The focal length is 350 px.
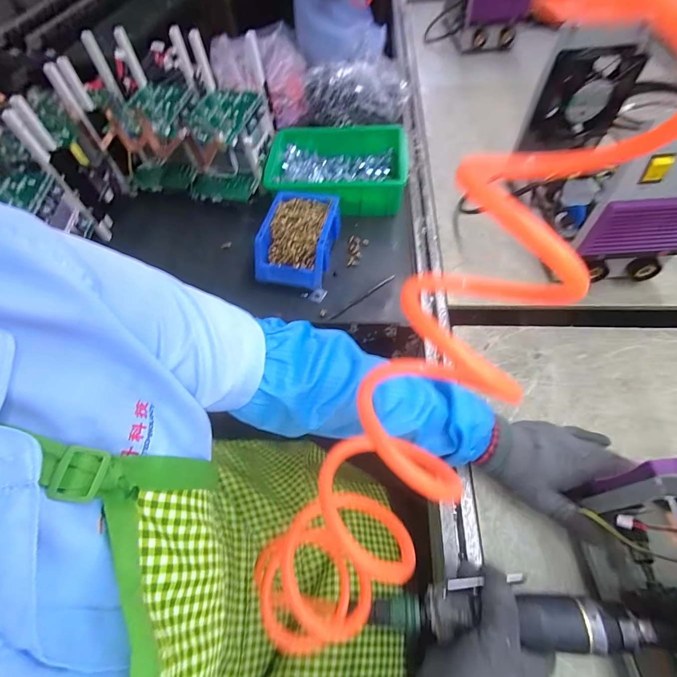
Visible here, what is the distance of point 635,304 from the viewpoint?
1.699 ft

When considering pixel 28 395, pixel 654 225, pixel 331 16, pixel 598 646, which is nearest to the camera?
pixel 28 395

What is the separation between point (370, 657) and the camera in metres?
0.39

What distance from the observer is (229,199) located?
0.65 m

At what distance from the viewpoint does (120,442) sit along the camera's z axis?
221 mm

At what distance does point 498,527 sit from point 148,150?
84.2 centimetres

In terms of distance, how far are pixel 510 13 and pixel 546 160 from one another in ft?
3.62

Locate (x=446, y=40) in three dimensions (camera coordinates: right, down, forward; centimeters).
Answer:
(30.3, -83.7, 99.4)

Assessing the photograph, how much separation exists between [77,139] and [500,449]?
801mm

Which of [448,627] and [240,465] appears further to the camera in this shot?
[240,465]

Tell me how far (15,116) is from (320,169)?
0.45 metres

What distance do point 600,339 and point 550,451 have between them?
0.744 ft

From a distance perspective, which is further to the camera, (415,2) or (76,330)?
(415,2)

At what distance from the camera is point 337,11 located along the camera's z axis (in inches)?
48.70

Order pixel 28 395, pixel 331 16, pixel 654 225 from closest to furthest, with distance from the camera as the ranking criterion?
pixel 28 395 → pixel 654 225 → pixel 331 16

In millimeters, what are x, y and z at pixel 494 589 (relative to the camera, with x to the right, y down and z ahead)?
(129, 208, 294)

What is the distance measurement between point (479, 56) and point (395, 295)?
0.87 meters

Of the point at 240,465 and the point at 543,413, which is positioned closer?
the point at 543,413

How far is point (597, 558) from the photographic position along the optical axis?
35.7 cm

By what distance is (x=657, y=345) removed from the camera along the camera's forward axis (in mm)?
485

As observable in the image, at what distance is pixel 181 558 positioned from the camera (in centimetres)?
23.8

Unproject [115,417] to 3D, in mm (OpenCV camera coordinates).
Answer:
(-136, 48, 216)

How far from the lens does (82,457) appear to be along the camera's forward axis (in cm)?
19.3
